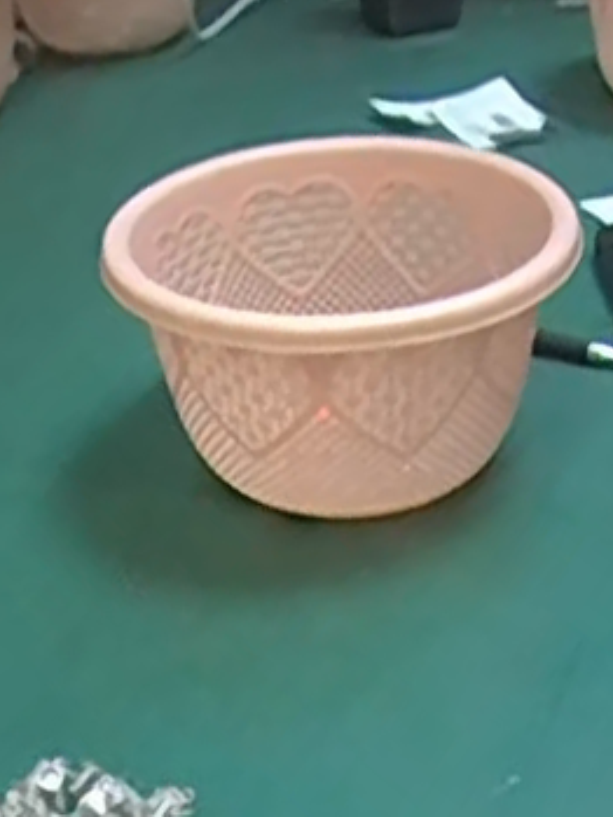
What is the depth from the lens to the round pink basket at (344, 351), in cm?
46.8
